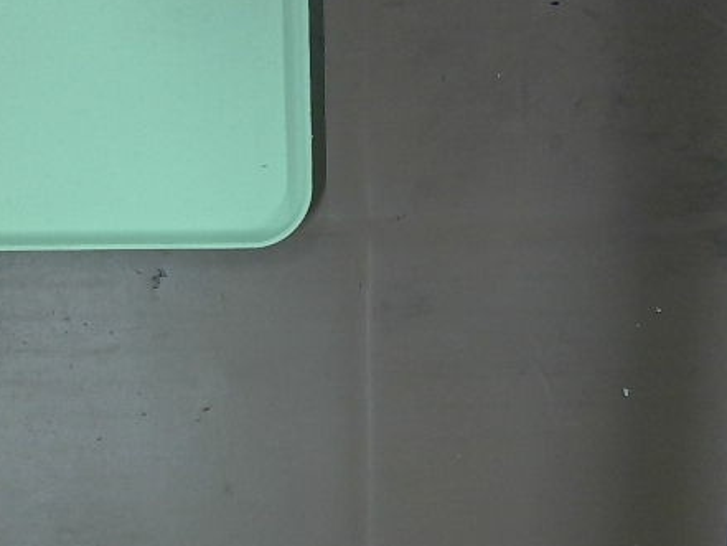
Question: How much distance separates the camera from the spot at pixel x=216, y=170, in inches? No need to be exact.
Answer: 17 inches

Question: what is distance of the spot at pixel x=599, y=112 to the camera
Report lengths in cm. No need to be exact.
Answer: 43 centimeters

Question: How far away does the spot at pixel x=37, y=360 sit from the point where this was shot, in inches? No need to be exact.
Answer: 17 inches

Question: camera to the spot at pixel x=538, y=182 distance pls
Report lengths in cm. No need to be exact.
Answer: 44 centimeters

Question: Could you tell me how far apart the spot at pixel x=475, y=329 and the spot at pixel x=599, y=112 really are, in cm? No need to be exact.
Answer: 14 centimeters

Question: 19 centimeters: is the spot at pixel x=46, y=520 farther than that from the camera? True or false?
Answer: true

